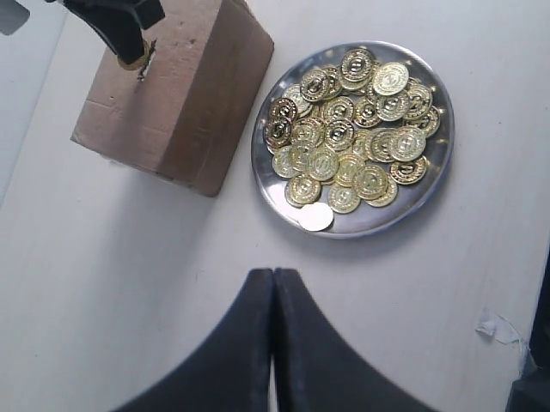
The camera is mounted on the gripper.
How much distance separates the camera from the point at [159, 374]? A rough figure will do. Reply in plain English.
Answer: The camera sees the point at [159, 374] at a depth of 46 cm.
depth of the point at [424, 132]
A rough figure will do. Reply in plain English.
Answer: From the lens, the point at [424, 132] is about 38 cm away.
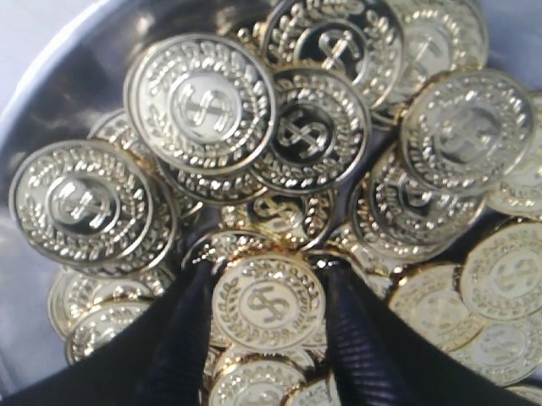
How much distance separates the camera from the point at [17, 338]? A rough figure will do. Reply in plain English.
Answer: The camera sees the point at [17, 338] at a depth of 12 cm.
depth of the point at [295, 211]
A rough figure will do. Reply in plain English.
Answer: From the lens, the point at [295, 211] is about 11 cm away.
